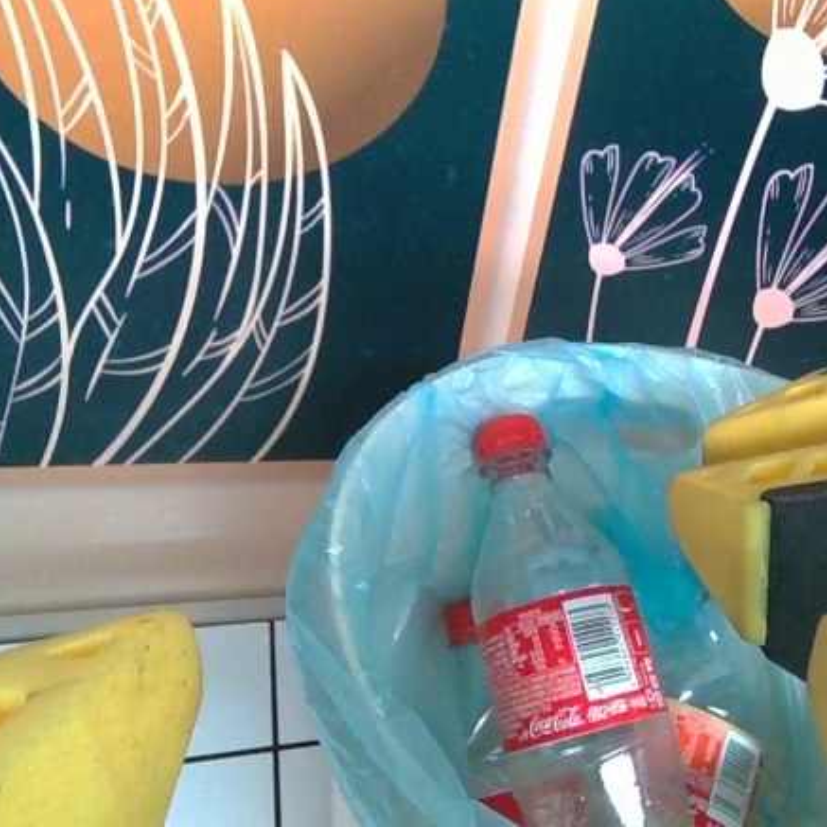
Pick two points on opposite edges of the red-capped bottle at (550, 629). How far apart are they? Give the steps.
True size ≈ 6.0 cm
Edges: (480, 645), (638, 610)
Size in the image = √((638 - 480)² + (645 - 610)²) = 162 px
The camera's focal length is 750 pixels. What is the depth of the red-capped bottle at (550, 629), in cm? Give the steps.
Depth = focal length × true size / size in the image = 750 × 6.0 / 162 = 27.8 cm
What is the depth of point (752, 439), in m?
0.192
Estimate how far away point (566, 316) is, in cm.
51.5
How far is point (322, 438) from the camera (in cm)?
51.6
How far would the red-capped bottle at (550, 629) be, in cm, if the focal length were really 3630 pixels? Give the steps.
Depth = focal length × true size / size in the image = 3630 × 6.0 / 162 = 134.4 cm
